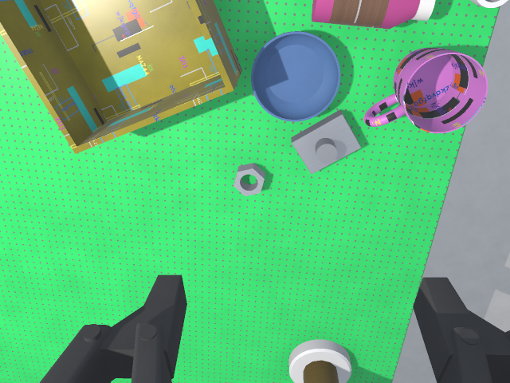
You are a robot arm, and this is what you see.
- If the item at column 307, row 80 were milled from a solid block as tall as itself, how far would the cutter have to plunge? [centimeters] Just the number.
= 2.0
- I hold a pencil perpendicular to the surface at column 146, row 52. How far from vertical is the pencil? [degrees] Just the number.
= 0
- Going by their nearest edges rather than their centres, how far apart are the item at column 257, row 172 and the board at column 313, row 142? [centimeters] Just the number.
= 4.9
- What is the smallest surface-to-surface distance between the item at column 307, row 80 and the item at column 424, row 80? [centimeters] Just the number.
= 3.5
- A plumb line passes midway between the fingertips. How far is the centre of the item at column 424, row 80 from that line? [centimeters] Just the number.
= 14.0
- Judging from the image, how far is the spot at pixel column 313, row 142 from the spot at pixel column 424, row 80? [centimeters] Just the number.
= 12.9
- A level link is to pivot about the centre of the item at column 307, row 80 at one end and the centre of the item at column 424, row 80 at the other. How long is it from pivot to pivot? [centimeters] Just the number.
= 13.3
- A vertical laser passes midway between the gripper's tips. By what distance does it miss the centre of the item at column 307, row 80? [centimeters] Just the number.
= 0.9
